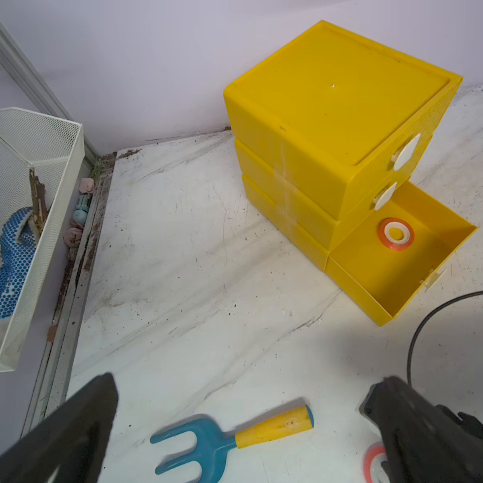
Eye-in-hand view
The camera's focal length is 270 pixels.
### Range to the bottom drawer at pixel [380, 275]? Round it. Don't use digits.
Forty-three centimetres.

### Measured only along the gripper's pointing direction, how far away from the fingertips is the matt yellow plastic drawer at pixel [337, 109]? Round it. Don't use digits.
Twenty-seven centimetres.

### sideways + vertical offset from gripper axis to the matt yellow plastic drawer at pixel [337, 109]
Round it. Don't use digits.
Ten centimetres to the right and seven centimetres up.

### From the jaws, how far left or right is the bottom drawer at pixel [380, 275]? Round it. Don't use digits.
Twenty-one centimetres to the right.

